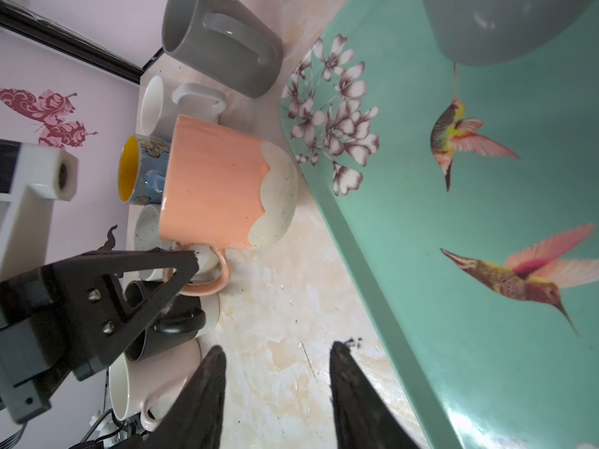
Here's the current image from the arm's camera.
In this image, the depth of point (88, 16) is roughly 49 centimetres.
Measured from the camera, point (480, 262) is 17 centimetres away.
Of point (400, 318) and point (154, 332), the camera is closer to point (400, 318).
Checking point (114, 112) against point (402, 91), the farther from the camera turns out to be point (114, 112).
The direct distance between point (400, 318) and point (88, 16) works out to 78 centimetres.
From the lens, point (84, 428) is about 63 centimetres away.
